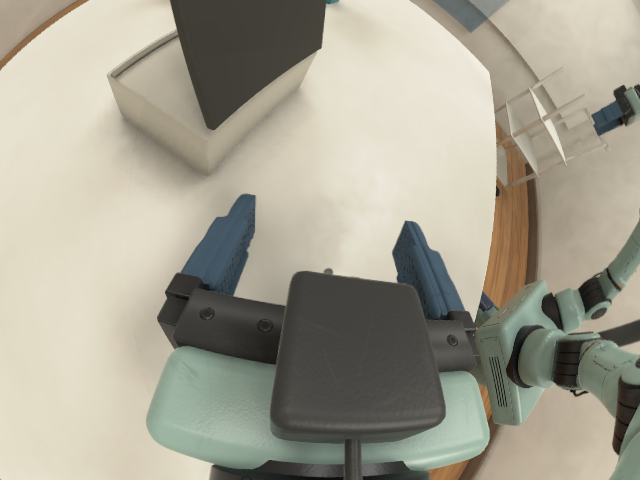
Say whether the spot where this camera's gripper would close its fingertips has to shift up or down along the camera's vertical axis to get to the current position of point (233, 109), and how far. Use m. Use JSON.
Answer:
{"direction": "up", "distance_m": 0.078}

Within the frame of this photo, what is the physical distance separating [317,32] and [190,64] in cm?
14.1

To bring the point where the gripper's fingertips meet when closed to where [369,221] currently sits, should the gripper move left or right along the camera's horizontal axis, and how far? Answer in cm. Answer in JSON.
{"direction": "right", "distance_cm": 4.5}

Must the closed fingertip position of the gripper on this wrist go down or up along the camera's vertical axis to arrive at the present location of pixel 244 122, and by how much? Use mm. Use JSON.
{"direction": "up", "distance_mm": 90}

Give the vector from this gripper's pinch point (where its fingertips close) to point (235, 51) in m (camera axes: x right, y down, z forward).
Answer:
(-0.056, -0.102, -0.047)

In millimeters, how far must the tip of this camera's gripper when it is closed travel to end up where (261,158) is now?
110

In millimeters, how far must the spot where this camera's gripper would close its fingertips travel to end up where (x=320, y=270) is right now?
72

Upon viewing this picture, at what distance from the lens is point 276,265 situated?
0.21 metres

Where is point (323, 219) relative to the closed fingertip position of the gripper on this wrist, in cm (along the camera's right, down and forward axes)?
(-0.2, -1.0, 7.4)

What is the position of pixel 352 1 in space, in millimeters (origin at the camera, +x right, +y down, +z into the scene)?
(76, -561, 386)

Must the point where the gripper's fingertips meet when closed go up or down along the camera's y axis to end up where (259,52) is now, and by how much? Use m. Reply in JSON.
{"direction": "up", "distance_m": 0.116}

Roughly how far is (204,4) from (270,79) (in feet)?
0.30

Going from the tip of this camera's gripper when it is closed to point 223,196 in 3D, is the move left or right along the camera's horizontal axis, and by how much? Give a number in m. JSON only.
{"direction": "left", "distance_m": 0.089}

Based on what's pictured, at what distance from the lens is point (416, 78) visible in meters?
0.37

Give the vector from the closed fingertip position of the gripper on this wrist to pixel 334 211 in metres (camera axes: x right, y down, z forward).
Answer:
(0.008, -0.018, 0.080)

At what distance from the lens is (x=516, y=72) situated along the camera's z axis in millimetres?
1767

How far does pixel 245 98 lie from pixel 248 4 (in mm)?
68

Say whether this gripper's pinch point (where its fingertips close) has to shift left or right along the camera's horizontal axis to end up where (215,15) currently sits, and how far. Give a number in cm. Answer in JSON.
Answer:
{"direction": "left", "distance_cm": 5.9}

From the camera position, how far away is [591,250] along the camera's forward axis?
1324mm

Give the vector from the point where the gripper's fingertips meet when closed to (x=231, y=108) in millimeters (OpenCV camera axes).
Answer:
(-64, -78, -17)
